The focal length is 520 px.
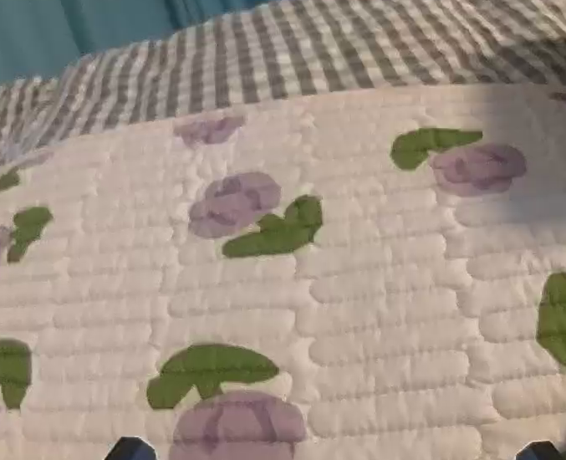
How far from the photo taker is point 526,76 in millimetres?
295

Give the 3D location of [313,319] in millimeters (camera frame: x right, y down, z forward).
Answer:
(12, 34, 198)

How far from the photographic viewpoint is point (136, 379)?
0.644ft

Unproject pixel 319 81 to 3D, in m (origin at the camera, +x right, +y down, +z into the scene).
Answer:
(0.022, -0.097, 0.328)

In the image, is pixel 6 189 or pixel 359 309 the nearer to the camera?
pixel 359 309

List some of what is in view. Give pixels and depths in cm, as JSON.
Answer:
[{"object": "quilt", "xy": [336, 291], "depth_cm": 20.4}]

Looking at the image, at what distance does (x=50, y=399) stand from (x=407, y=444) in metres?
0.149

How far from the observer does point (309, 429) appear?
0.540 feet

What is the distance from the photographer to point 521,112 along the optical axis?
265 mm

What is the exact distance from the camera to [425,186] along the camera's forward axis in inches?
9.28

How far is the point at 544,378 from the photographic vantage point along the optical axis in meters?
0.154

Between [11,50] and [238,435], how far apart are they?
1.179 metres

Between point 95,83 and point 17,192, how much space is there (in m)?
0.174

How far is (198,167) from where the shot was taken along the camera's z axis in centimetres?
28.5

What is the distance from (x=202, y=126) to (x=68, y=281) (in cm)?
12.6

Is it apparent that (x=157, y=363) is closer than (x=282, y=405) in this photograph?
No

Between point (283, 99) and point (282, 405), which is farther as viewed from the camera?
point (283, 99)

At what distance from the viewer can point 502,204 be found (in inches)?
8.53
